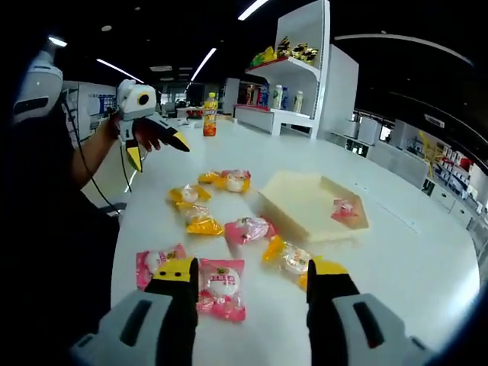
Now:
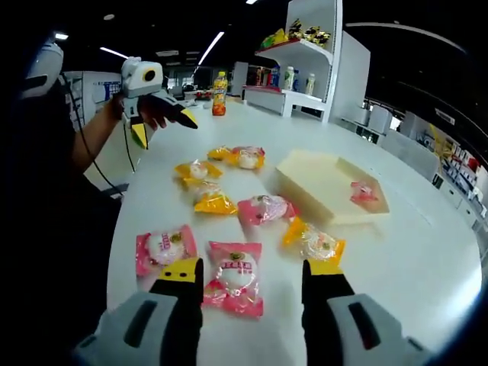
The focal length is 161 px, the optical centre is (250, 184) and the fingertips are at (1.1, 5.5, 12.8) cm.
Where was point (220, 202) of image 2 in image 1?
[209, 224]
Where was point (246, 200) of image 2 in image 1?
[232, 223]
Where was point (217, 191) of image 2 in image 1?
[206, 215]
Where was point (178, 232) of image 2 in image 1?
[172, 250]
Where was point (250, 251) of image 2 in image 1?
[234, 266]
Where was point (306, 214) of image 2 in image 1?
[285, 233]
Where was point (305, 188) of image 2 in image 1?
[285, 210]
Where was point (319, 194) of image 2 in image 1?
[298, 215]
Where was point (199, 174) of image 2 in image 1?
[190, 199]
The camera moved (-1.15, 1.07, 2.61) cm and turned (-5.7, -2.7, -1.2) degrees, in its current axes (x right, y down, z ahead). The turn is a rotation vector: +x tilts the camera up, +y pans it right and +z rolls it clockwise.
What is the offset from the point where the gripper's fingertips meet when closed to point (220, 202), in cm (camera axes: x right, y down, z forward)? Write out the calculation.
Match in image 1: (209, 224)
Lens distortion: small
Without the rotation = (209, 224) rotated by (5.7, 2.7, 1.2) degrees = (217, 206)
Shift in y = 206 − 202 = 4 px, too small to triangulate
Depth by eye ≈ 18.4 cm
Right of the camera = (x − centre x) × depth ÷ focal length = (220 − 250) × 18.4 ÷ 161 = -3.4 cm
Down from the camera = (y − centre y) × depth ÷ focal length = (202 − 184) × 18.4 ÷ 161 = 2.1 cm
Offset = (right, down, depth) − fingertips = (-3.4, 2.1, 18.4) − (1.1, 5.5, 12.8) = (-4.5, -3.4, 5.6) cm
Would closing now pinch that exact spot? no
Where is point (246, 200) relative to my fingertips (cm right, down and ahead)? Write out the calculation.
Match in image 1: (232, 223)
Lens distortion: small
Without the rotation = (232, 223) rotated by (5.7, 2.7, 1.2) degrees = (239, 206)
Shift in x = 239 − 246 = -7 px, too small to triangulate
Depth by eye ≈ 20.0 cm
Right of the camera = (x − centre x) × depth ÷ focal length = (246 − 250) × 20.0 ÷ 161 = -0.5 cm
Down from the camera = (y − centre y) × depth ÷ focal length = (200 − 184) × 20.0 ÷ 161 = 2.0 cm
Offset = (right, down, depth) − fingertips = (-0.5, 2.0, 20.0) − (1.1, 5.5, 12.8) = (-1.6, -3.5, 7.2) cm
Would closing now pinch that exact spot? no
